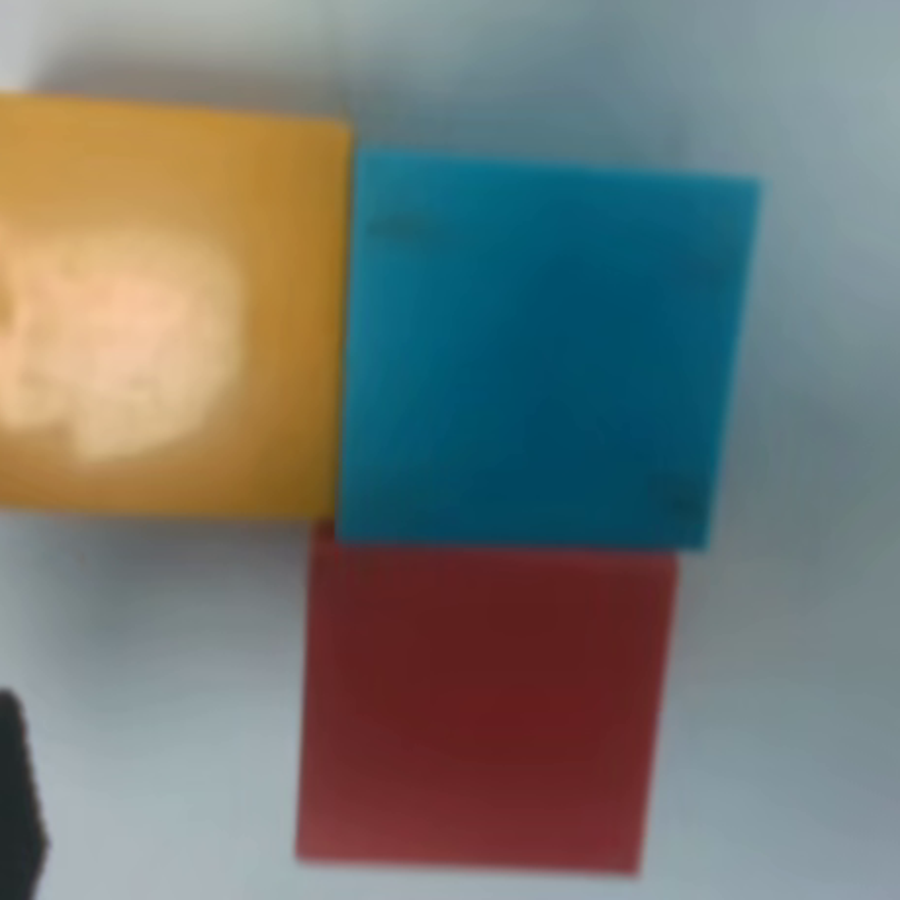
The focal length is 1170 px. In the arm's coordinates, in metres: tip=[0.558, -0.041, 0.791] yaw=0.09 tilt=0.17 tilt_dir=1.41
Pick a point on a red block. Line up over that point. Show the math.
Red block: pixel (480, 705)
Going straight down, the gripper lands at: (490, 676)
Gap right in the picture: about 0.000 m
Gap up in the picture: about -0.003 m
Picture right, in the arm's axes = (cos(yaw), sin(yaw)) = (cos(0.09), sin(0.09)) = (0.996, 0.090)
Picture up, in the arm's axes = (-sin(yaw), cos(yaw)) = (-0.090, 0.996)
Move = gap right * picture right + gap up * picture up = 0.000 * (0.996, 0.090) + (-0.003) * (-0.090, 0.996) = (0.000, -0.003) m
Target = tip + move = (0.558, -0.041) + (0.000, -0.003) = (0.558, -0.044) m
Length of the move = sqrt(0.000^2 + (-0.003)^2) = 0.003 m
Lined up already (within 0.02 m)? 0.003 < 0.02, so yes
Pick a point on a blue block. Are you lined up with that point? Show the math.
Blue block: pixel (539, 353)
Going straight down, the gripper lands at: (490, 676)
Gap right in the picture: about 0.005 m
Gap up in the picture: about 0.038 m
Picture right, in the arm's axes = (cos(yaw), sin(yaw)) = (cos(0.09), sin(0.09)) = (0.996, 0.090)
Picture up, in the arm's axes = (-sin(yaw), cos(yaw)) = (-0.090, 0.996)
Move = gap right * picture right + gap up * picture up = 0.005 * (0.996, 0.090) + 0.038 * (-0.090, 0.996) = (0.002, 0.038) m
Target = tip + move = (0.558, -0.041) + (0.002, 0.038) = (0.560, -0.003) m
Length of the move = sqrt(0.002^2 + 0.038^2) = 0.038 m
Lined up (within 0.02 m)? 0.038 >= 0.02, so no
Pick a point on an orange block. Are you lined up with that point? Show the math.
Orange block: pixel (130, 304)
Going straight down, the gripper lands at: (490, 676)
Gap right in the picture: about -0.036 m
Gap up in the picture: about 0.043 m
Picture right, in the arm's axes = (cos(yaw), sin(yaw)) = (cos(0.09), sin(0.09)) = (0.996, 0.090)
Picture up, in the arm's axes = (-sin(yaw), cos(yaw)) = (-0.090, 0.996)
Move = gap right * picture right + gap up * picture up = -0.036 * (0.996, 0.090) + 0.043 * (-0.090, 0.996) = (-0.040, 0.040) m
Target = tip + move = (0.558, -0.041) + (-0.040, 0.040) = (0.518, -0.001) m
Length of the move = sqrt((-0.040)^2 + 0.040^2) = 0.057 m
Lined up (within 0.02 m)? 0.057 >= 0.02, so no
